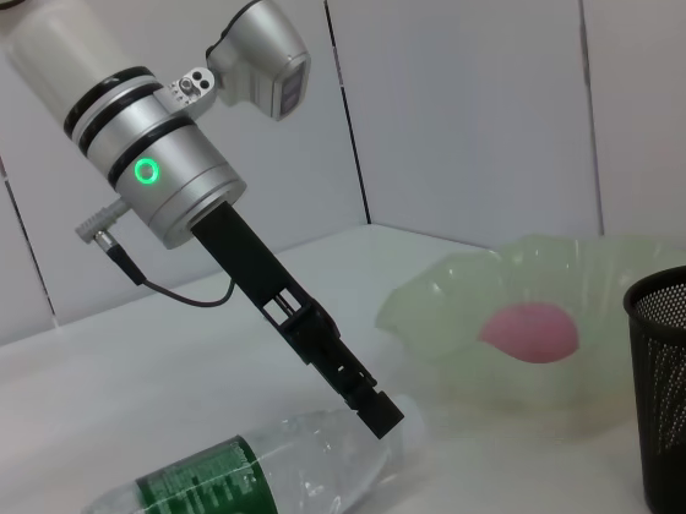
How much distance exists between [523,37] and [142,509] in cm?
49.5

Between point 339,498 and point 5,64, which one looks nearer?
point 339,498

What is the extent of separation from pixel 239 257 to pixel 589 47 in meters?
0.375

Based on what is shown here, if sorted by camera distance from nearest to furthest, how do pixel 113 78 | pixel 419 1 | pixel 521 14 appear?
pixel 113 78
pixel 521 14
pixel 419 1

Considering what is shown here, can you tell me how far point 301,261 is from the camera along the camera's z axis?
2.920 ft

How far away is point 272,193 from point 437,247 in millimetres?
231

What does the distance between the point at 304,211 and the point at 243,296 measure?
194mm

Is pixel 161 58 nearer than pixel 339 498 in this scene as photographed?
No

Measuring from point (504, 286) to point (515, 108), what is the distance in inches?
7.51

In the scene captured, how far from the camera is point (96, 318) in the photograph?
83.6 cm

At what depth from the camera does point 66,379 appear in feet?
2.211

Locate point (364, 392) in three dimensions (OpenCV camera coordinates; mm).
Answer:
(10, 66, 361)

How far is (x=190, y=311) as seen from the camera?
794 millimetres

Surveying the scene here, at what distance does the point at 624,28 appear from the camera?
1.805 feet

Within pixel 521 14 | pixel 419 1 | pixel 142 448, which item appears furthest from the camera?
pixel 419 1

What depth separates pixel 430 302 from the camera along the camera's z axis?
561 mm

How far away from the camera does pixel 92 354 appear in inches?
28.60

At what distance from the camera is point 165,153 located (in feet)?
1.117

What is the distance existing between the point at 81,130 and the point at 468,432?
0.902 feet

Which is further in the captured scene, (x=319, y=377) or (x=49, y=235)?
(x=49, y=235)

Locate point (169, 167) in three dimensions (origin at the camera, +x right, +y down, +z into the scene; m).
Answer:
(-0.078, -0.041, 0.339)

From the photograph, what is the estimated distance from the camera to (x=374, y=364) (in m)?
0.570

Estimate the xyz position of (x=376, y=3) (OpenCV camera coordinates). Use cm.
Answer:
(3.7, -27.8, 82.0)
